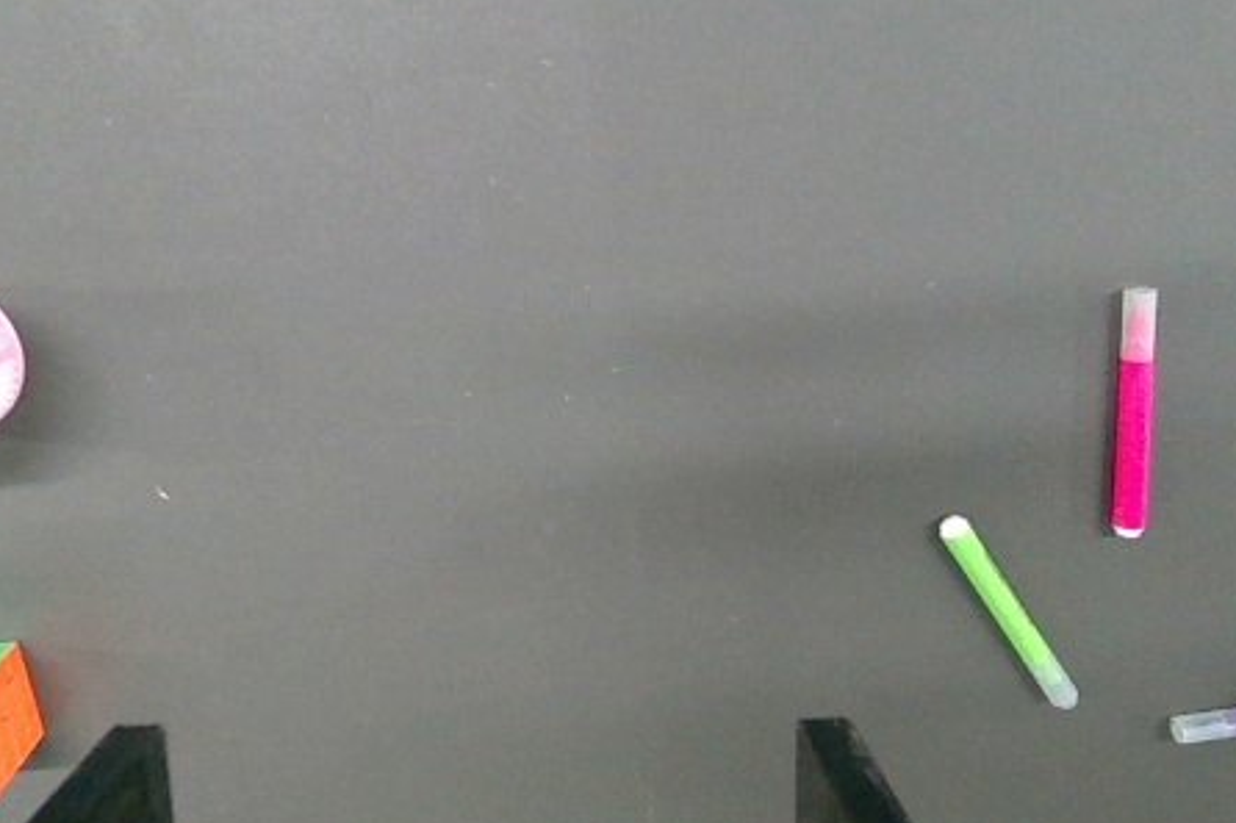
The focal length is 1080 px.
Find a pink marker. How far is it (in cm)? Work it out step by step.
Location: (1140, 297)
Edges: (1128, 536), (1141, 287)
Span in the image = sqrt((1141 - 1128)^2 + (536 - 287)^2) = 249 px
Actual span: about 13.0 cm
Distance from the camera = focal length * actual span / span in the image = 1080 * 13.0 / 249 = 56.4 cm
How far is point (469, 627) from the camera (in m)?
0.58
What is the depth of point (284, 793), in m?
0.61
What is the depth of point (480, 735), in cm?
59.8
